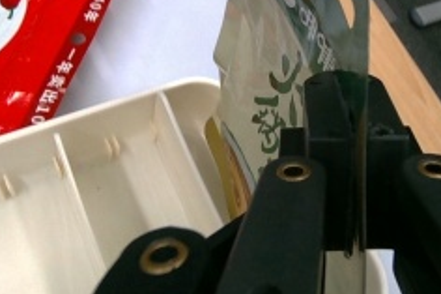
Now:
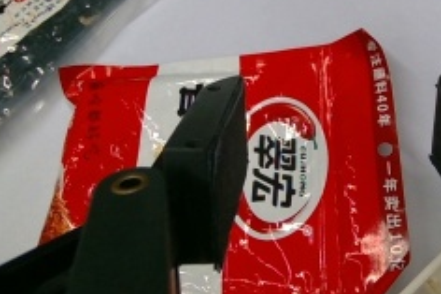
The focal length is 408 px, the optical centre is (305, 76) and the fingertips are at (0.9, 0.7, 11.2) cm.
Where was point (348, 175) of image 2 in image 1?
[28, 48]
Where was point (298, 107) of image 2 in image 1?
out of view
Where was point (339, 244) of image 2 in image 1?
out of view
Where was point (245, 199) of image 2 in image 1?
out of view
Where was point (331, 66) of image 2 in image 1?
out of view
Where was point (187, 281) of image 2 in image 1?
out of view
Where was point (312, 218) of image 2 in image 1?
out of view
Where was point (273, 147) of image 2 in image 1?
out of view
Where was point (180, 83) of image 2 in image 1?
out of view
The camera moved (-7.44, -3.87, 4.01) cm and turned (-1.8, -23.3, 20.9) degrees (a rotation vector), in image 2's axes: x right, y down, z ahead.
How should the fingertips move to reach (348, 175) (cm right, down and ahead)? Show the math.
Match in image 1: (28, 48)
Lens distortion: small
With the camera's turn undone = (28, 48) rotated by (1.8, 23.3, -20.9) degrees = (228, 98)
Shift in x = 228 - 348 = -120 px
Pixels from centre = 228 - 305 = -77 px
Depth = (focal length * move right - pixels from centre * move ahead) / shift = (408 * (-7.44) - (-77) * 4.01) / (-120) = (-3035.52 - (-308.77)) / (-120) = -2726.75 / (-120) = 22.7 cm
Right of the camera = (x - centre x) * depth / focal length = (348 - 305) * 22.7 / 408 = 2.4 cm
Down from the camera = (y - centre y) * depth / focal length = (175 - 76) * 22.7 / 408 = 5.5 cm
Offset = (right, down, depth) - fingertips = (2.4, 5.5, 22.7) - (0.9, 0.7, 11.2) = (1.5, 4.8, 11.5) cm
Would the fingertips close on that exact spot? no
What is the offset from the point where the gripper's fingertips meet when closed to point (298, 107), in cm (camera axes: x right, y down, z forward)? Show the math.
Match in image 1: out of view, so can't triangulate
Depth by eye ~ 25.5 cm
Right of the camera = (x - centre x) * depth / focal length = (298 - 305) * 25.5 / 408 = -0.4 cm
Down from the camera = (y - centre y) * depth / focal length = (107 - 76) * 25.5 / 408 = 1.9 cm
Offset = (right, down, depth) - fingertips = (-0.4, 1.9, 25.5) - (0.9, 0.7, 11.2) = (-1.3, 1.2, 14.3) cm
Would the fingertips close on that exact spot? no
